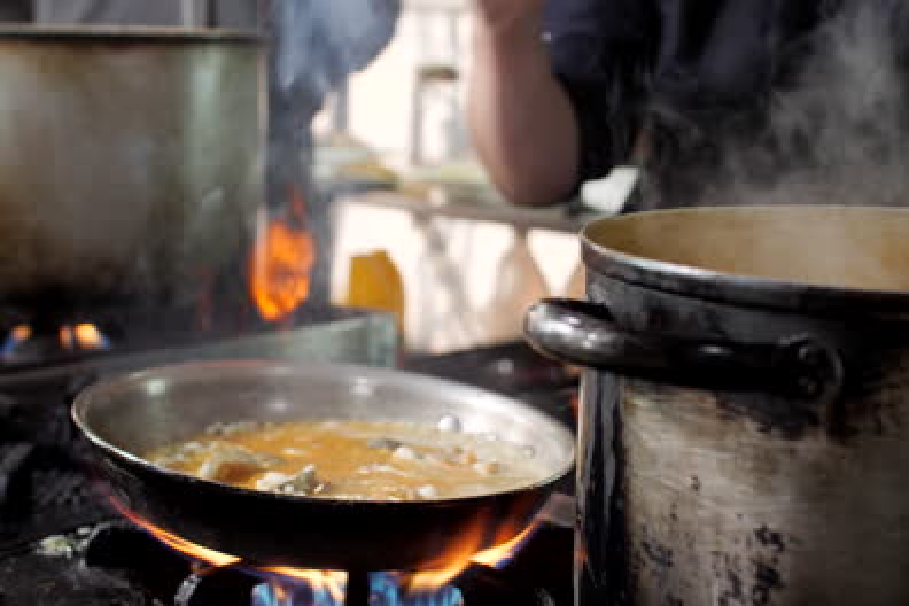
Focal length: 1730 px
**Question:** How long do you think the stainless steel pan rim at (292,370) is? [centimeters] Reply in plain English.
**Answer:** The length of the stainless steel pan rim at (292,370) is about 29.1 centimeters.

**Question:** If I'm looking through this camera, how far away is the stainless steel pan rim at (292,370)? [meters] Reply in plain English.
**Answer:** The estimated depth of the stainless steel pan rim at (292,370) from the camera is 1.079 meters.

